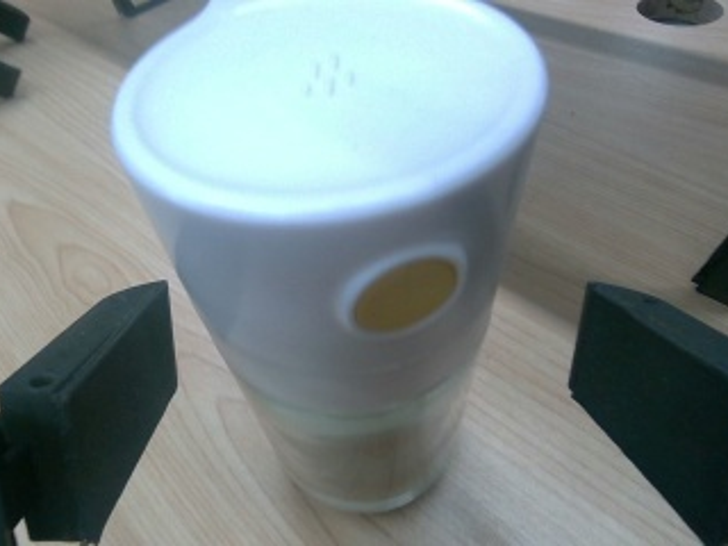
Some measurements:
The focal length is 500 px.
What's the depth to the spot at column 588, row 267? Answer in centimetres. A rough figure will do. Answer in a sentence.
Answer:
Looking through the camera, the spot at column 588, row 267 is about 20 cm away.
The spot at column 244, row 351 and the spot at column 85, row 96: which of them is farther from the lens? Answer in a sentence.
Answer:
Looking at the spot at column 244, row 351 and the spot at column 85, row 96, the one further back is the spot at column 85, row 96.
Say the depth of the spot at column 699, row 73. Answer in centimetres. A rough figure will do. Answer in a sentence.
Answer:
From the viewpoint of this photo, the spot at column 699, row 73 is 28 cm away.
Please compute the straight-line distance between the spot at column 517, row 315 and the spot at column 588, row 267. Answer in centimetres. A rough figure will do. Answer in a sentence.
Answer:
The spot at column 517, row 315 and the spot at column 588, row 267 sit about 4 cm from each other.
How far does the spot at column 710, row 469 lie from the point of view of this shot? Answer in centimetres. A rough figure will do. Answer in a sentence.
Answer:
The distance between the camera and the spot at column 710, row 469 comes out to 7 cm.
At what distance from the camera does the spot at column 94, row 219 appear? Answer in centimetres. A rough figure will do. Answer in a sentence.
Answer:
From where the picture was taken, the spot at column 94, row 219 is about 23 cm away.
Between the spot at column 244, row 351 and the spot at column 94, row 219, what's the distance? Answer in centimetres. A rough figure will do. Answer in a sentence.
Answer:
The spot at column 244, row 351 and the spot at column 94, row 219 are 19 cm apart.
depth of the spot at column 517, row 315
Answer in centimetres. A rough figure will do. Answer in a sentence.
Answer:
In this image, the depth of the spot at column 517, row 315 is roughly 19 cm.
